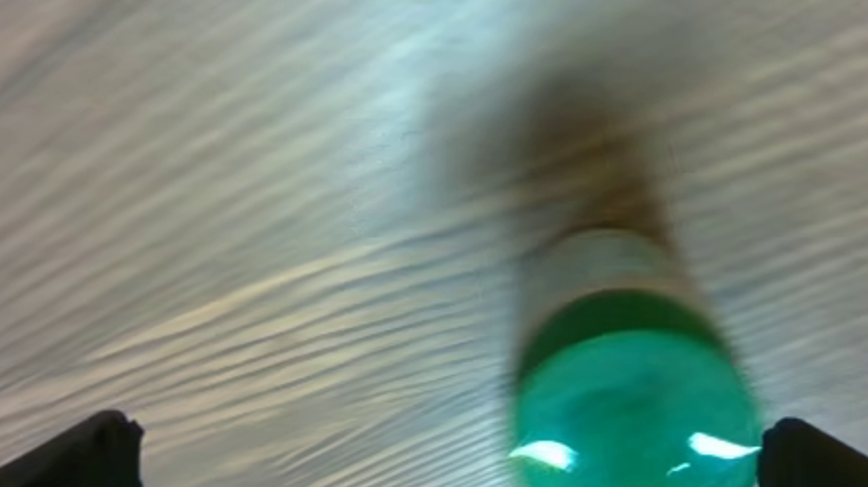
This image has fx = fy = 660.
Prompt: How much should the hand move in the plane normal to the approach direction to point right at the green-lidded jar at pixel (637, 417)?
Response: right 3.9 centimeters, down 3.6 centimeters

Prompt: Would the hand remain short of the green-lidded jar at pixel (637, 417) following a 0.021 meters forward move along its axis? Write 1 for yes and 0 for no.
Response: 1

